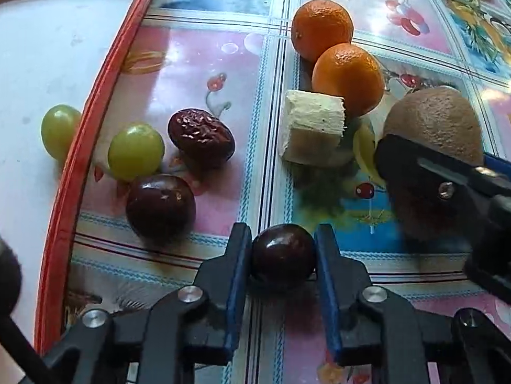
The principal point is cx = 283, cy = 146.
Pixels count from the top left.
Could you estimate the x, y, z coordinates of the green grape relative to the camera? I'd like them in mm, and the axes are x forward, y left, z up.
(118, 58, 0)
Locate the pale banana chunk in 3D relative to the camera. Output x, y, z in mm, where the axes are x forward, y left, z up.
(124, -12, 9)
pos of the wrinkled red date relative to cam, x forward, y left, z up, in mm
(126, 33, 5)
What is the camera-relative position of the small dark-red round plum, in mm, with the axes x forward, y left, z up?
(103, 0, -35)
